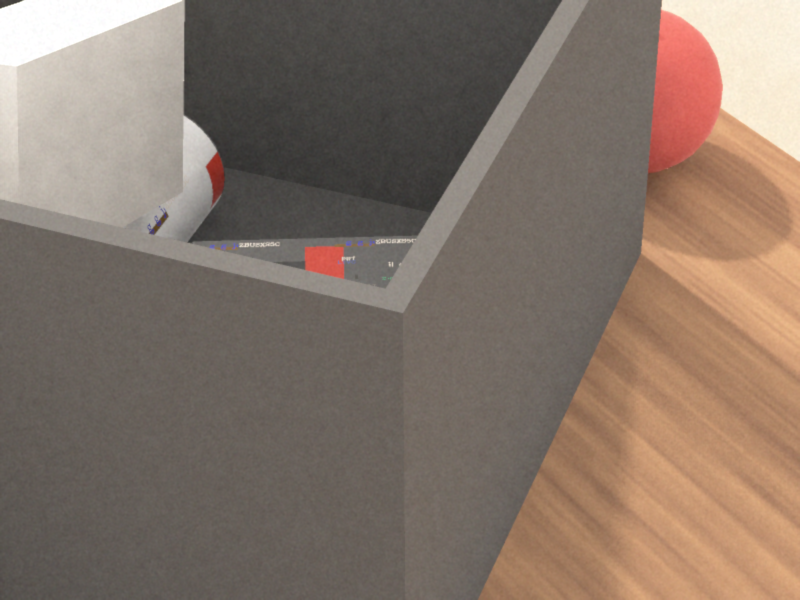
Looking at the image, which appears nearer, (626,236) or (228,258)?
(228,258)

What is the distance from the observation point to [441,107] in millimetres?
791

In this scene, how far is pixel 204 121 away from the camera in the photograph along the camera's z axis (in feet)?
2.752

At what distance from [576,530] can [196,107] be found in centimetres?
25.5

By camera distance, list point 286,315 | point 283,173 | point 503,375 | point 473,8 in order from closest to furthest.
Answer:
1. point 286,315
2. point 503,375
3. point 473,8
4. point 283,173

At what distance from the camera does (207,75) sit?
2.702 ft

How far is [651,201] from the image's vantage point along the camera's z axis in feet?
2.738

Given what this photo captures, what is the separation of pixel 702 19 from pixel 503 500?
536 millimetres

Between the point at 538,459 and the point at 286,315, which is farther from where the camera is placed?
the point at 538,459

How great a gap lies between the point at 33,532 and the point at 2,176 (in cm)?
10.9

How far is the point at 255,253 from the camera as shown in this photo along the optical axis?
2.499ft

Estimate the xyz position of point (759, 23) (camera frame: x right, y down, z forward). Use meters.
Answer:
(0.191, -0.147, 1.102)

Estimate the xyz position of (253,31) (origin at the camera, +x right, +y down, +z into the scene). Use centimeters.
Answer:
(-5.7, -10.4, 80.2)

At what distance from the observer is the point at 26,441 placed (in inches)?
23.49

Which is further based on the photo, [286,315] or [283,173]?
[283,173]

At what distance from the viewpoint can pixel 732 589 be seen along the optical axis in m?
0.670

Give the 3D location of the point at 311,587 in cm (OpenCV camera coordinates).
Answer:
(-2.5, 8.2, 59.0)

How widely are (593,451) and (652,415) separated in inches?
1.14

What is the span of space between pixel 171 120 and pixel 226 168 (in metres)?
0.123

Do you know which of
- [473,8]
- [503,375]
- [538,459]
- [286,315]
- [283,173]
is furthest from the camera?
[283,173]

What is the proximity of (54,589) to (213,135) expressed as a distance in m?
0.261

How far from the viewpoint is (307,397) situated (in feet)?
1.783

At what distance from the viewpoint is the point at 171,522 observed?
595 mm
